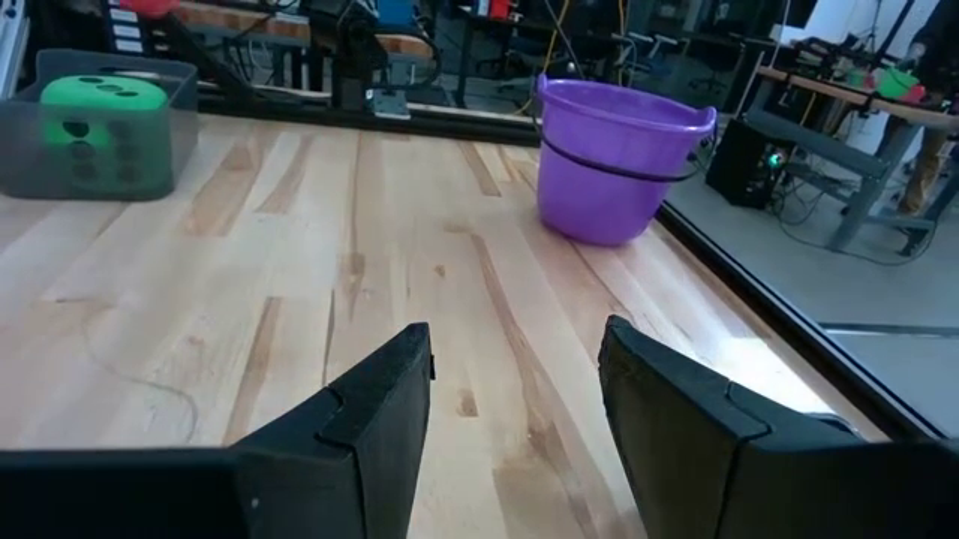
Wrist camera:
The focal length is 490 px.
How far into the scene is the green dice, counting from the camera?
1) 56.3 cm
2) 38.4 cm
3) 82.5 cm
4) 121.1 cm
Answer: 2
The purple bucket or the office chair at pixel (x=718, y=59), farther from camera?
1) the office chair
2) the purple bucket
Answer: 1
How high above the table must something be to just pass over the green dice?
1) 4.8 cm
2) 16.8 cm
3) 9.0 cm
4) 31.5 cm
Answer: 3
